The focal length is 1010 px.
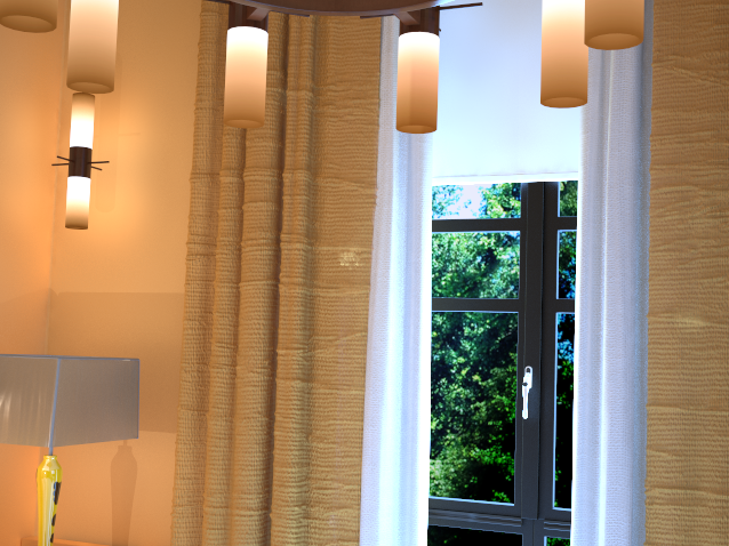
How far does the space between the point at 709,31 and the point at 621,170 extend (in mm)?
500

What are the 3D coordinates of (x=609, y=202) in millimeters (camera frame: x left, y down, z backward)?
(-777, -223, -3230)

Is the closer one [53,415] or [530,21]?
[53,415]

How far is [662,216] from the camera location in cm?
317

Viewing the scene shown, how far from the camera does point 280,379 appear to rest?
11.6ft

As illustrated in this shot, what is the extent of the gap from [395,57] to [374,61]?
79 millimetres

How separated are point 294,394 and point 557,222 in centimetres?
114

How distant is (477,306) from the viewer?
379 cm

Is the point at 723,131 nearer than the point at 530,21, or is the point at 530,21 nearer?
the point at 723,131

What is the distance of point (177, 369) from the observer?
3958mm

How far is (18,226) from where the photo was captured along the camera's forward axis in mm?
4056

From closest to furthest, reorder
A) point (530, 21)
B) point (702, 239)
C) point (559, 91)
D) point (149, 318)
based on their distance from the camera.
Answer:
point (559, 91), point (702, 239), point (530, 21), point (149, 318)

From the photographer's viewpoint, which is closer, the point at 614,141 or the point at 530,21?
the point at 614,141

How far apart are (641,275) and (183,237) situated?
5.82 feet

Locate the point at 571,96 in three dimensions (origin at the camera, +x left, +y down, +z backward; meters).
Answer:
(-0.38, -0.32, -1.85)

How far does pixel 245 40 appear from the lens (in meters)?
2.12

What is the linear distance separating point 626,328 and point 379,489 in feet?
3.21

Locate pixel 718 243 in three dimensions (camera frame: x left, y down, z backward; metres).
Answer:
(-1.08, -0.09, -3.10)

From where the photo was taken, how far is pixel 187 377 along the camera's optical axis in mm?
3709

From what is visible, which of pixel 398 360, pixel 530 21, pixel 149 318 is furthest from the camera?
pixel 149 318

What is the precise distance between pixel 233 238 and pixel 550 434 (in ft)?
4.41

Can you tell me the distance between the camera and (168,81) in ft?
13.4

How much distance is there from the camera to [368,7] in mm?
1997
